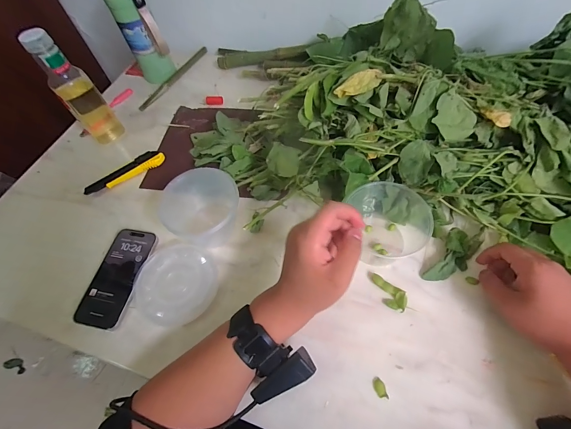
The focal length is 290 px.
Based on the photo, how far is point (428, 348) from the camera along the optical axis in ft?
1.145

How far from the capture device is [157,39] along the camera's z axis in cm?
62.1

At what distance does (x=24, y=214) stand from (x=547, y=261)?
2.908ft

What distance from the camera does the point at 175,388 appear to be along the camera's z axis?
0.985 ft

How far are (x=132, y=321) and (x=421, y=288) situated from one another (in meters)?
0.405

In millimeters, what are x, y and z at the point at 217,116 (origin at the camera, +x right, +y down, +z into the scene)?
(-129, -186, 546)

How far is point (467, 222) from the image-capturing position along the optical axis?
1.411 feet

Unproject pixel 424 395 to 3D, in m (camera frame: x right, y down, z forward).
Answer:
(0.158, 0.206, 0.326)

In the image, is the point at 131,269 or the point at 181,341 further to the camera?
the point at 131,269

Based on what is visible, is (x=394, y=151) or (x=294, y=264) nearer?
(x=294, y=264)

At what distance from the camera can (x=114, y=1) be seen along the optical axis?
55.1cm

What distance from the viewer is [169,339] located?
0.372m

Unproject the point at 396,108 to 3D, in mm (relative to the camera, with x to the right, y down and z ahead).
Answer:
(154, -147, 399)

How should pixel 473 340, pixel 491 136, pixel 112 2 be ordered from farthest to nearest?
pixel 112 2 → pixel 491 136 → pixel 473 340

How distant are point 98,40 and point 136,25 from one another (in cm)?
42.9

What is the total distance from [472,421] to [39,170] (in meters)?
0.857

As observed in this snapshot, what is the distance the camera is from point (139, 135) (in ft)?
2.065

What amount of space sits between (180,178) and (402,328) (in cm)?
37.1

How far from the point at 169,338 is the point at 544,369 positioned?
0.446 m

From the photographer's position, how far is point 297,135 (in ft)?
1.626

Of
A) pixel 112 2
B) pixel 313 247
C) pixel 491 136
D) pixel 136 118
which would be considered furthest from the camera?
pixel 136 118

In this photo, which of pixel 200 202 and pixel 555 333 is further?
pixel 200 202

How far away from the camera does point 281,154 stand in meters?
0.421
